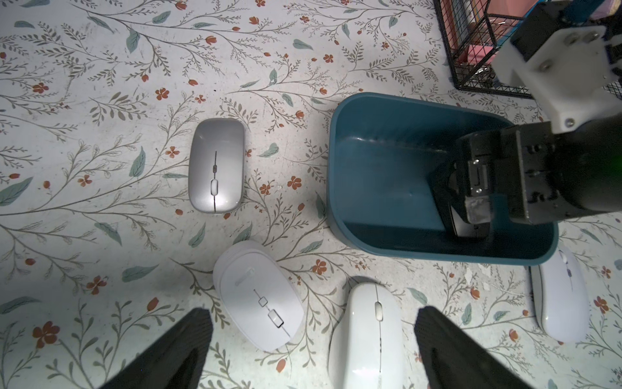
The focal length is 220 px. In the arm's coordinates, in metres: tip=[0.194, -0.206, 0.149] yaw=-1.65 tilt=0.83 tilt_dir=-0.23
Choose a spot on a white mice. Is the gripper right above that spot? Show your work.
White mice: pixel (258, 296)
Where the gripper would land: (289, 296)
Offset right in the picture ~ -0.029 m
Offset up in the picture ~ 0.002 m
Picture right, in the arm's axes = (cos(yaw), sin(yaw)) = (cos(-1.65), sin(-1.65)) = (-0.079, -0.997)
Picture up, in the arm's axes = (-sin(yaw), cos(yaw)) = (0.997, -0.079)
Move = offset right * picture right + offset up * picture up = -0.029 * (-0.079, -0.997) + 0.002 * (0.997, -0.079) = (0.004, 0.029) m
Goal = tip + move = (0.194, -0.206) + (0.004, 0.029) = (0.198, -0.177) m
Distance to move = sqrt(0.004**2 + 0.029**2) = 0.029 m
Lined up (within 0.02 m)? 0.029 >= 0.02, so no
